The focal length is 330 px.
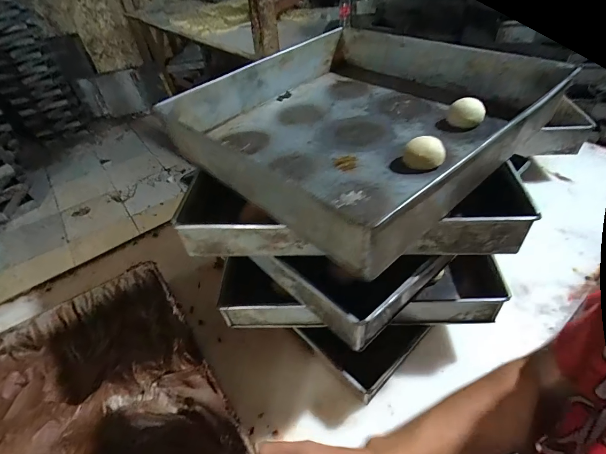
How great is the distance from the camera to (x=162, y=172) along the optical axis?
235.2cm

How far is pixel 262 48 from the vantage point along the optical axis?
4.487 feet

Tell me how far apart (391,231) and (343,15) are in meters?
1.998

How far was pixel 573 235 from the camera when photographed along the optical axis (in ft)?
2.141

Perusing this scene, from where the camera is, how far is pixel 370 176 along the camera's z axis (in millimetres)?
414

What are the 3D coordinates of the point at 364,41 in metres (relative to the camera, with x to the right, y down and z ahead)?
(0.123, -0.369, 0.657)

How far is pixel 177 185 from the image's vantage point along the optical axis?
2.287 m

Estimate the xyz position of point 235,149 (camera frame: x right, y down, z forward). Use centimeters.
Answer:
(-10.3, -11.9, 50.3)

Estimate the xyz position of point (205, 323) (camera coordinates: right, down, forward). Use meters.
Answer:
(-0.172, 0.170, 0.583)

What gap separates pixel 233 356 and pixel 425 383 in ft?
0.974

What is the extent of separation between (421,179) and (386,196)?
5.0cm

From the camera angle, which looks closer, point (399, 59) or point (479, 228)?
point (479, 228)

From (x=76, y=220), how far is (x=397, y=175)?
7.592 ft

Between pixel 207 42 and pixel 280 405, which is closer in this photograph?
pixel 280 405

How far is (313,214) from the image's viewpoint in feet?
0.960

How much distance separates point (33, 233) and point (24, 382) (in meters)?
1.927

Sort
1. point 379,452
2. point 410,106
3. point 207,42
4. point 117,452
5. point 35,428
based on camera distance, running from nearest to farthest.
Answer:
point 379,452, point 35,428, point 117,452, point 410,106, point 207,42

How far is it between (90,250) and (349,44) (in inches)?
83.52

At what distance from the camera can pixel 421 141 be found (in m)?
0.410

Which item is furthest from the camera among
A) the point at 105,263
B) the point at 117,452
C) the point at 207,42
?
the point at 207,42

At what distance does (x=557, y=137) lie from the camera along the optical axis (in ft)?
2.290

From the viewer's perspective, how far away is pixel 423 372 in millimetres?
493

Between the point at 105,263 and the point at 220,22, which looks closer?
the point at 105,263
